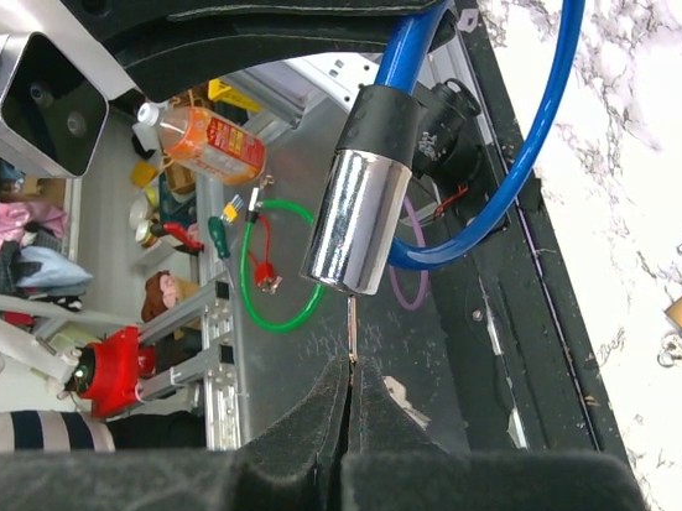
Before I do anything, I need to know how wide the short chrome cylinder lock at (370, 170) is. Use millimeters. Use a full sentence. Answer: For the short chrome cylinder lock at (370, 170), the width is 22 mm.
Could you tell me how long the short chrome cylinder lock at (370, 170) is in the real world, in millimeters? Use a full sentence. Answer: At its longest, the short chrome cylinder lock at (370, 170) measures roughly 59 mm.
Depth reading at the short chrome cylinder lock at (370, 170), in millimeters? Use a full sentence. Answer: The depth at the short chrome cylinder lock at (370, 170) is 136 mm.
